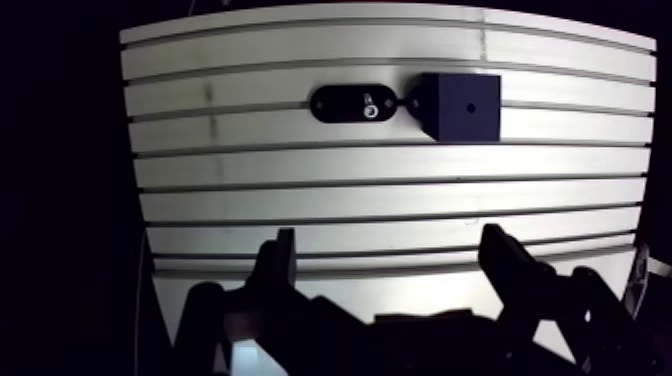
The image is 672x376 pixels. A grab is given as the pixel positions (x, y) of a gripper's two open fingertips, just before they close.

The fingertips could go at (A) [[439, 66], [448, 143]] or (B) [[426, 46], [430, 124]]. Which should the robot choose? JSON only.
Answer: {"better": "A", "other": "finger_hits_object"}

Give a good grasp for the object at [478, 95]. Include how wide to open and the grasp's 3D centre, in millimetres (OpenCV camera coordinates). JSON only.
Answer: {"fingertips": [[452, 66], [452, 144]], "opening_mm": 90, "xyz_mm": [150, -98, 412]}

